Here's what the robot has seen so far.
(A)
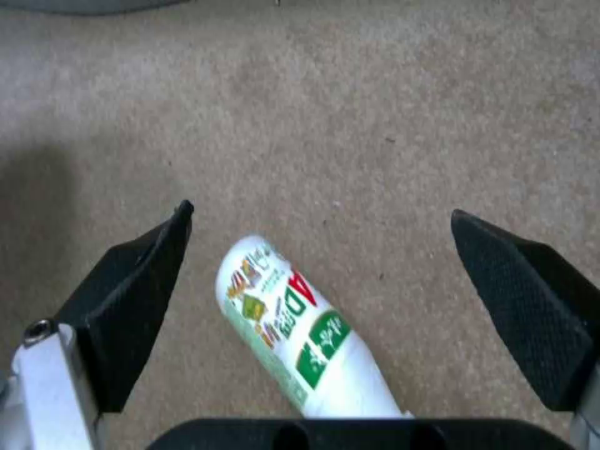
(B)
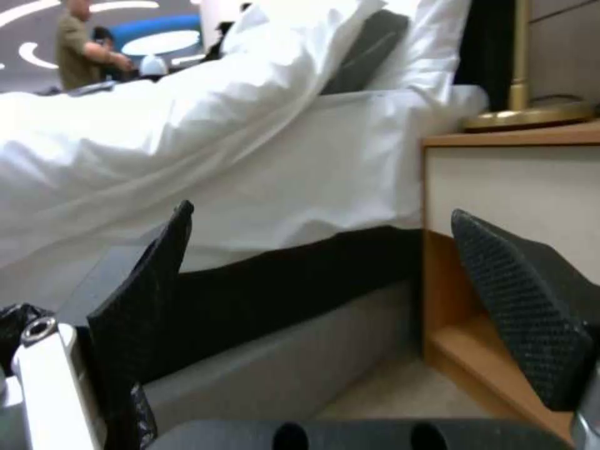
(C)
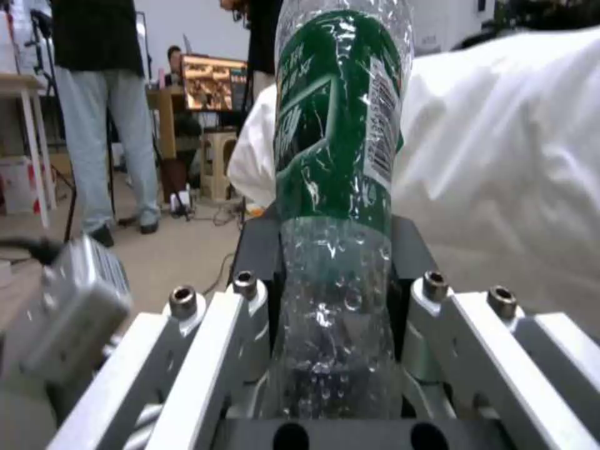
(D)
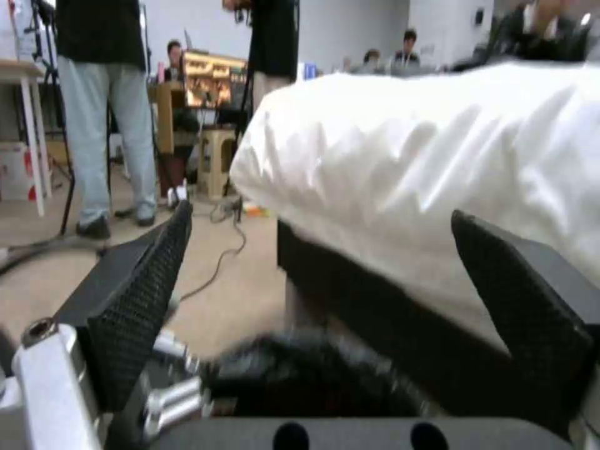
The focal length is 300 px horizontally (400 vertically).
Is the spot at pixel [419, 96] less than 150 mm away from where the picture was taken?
No

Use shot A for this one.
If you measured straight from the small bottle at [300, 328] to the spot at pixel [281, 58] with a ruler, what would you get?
Approximately 257 mm

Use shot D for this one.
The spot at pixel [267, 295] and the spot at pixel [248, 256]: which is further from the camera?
The spot at pixel [248, 256]

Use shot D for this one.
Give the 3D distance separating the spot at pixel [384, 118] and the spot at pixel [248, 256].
Approximately 1078 mm

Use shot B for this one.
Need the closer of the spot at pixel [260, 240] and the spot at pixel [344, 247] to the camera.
The spot at pixel [260, 240]

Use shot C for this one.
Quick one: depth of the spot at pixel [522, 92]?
Approximately 248 mm

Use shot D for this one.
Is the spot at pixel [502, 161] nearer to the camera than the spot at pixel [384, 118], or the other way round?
The spot at pixel [502, 161]

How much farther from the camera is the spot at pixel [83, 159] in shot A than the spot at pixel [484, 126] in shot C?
54 mm

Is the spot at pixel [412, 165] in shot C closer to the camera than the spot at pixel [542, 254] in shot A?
No

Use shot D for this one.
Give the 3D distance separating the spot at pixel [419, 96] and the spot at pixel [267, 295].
Approximately 828 mm

